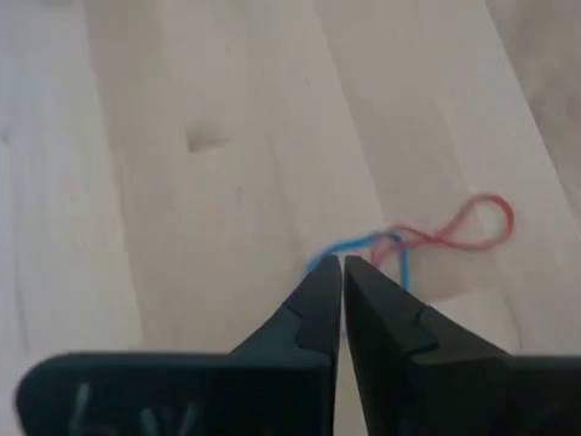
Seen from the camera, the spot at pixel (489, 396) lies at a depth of 1.6 inches.
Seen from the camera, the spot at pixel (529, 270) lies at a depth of 7.6 inches.
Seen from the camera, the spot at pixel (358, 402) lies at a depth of 7.5 inches.
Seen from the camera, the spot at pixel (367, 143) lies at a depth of 8.4 inches.
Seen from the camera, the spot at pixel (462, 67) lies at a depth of 8.5 inches.
